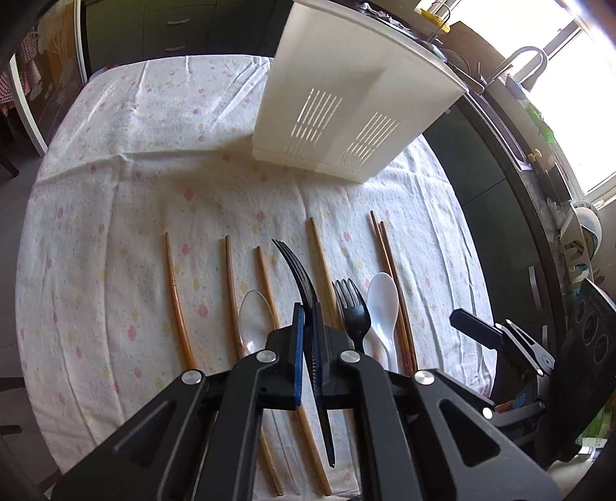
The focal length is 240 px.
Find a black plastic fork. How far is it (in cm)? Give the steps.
Pixel: (356, 315)
Edge pixels: (344, 279), (363, 340)
Apparent size = sqrt((363 - 344)**2 + (340 - 279)**2) = 64 px
True size ~ 5.5 cm
Depth = focal length * true size / apparent size = 240 * 5.5 / 64 = 20.6 cm
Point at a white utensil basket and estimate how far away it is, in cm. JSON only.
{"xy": [351, 91], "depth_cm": 13.9}
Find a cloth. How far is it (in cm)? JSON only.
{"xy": [150, 153], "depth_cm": 18.0}
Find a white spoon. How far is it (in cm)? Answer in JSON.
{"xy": [255, 312], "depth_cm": 17.3}
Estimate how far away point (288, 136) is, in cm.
18.8
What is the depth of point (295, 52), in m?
0.110
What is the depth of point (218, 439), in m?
0.042
